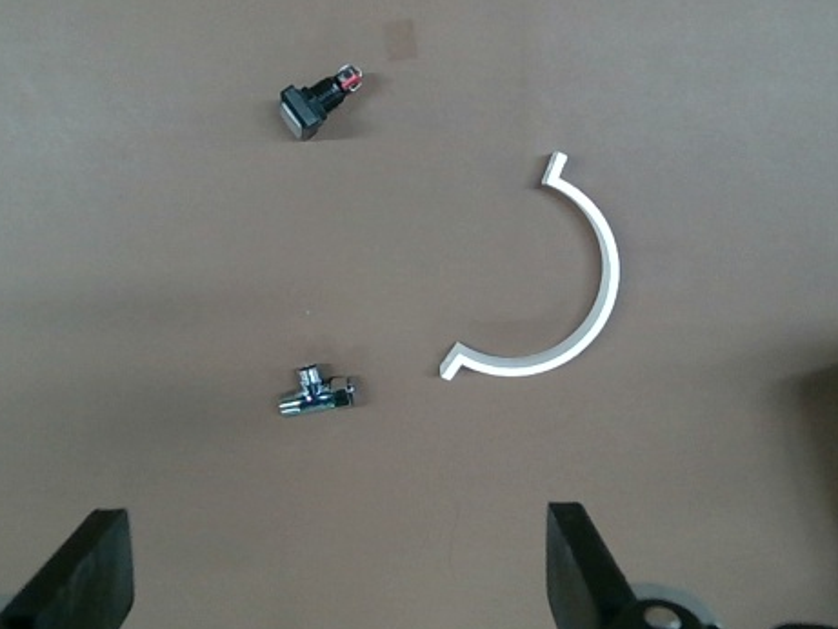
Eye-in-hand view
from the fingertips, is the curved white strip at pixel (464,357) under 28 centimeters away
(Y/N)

N

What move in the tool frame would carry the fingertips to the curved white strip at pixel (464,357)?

right by 6.9 centimeters, then down by 5.0 centimeters, then forward by 38.0 centimeters

